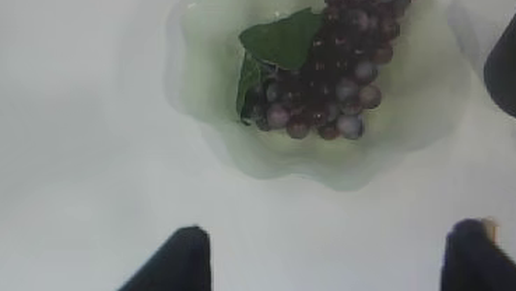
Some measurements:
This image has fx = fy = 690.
To reach the green leaf at (280, 44), does the grape at (371, 94) need to go left or right, judging by the image? -> left
In the image, does the green leaf at (280, 44) appear up or down from the grape at (371, 94)? -> up
